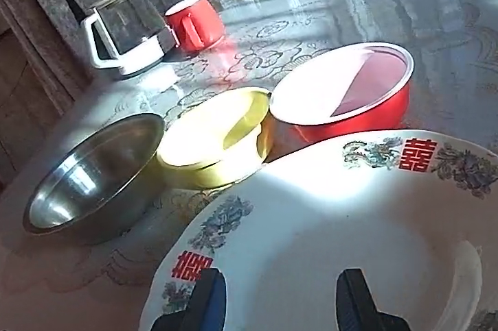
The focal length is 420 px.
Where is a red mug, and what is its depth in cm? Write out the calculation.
Location: (195, 22)
Edge pixels: (174, 35), (217, 13)
Apparent size = √((217 − 174)² + (35 − 13)²) = 48 px
Real size ≈ 8.7 cm
Depth = focal length × real size / apparent size = 420 × 8.7 / 48 = 76.1 cm
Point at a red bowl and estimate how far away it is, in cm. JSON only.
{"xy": [345, 93], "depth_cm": 39.4}
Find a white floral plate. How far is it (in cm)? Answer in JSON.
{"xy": [409, 260], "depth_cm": 21.7}
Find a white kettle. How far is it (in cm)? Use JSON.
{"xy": [121, 31], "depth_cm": 78.3}
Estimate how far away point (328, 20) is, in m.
0.62
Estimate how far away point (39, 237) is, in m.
0.45
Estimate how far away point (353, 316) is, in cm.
9.5
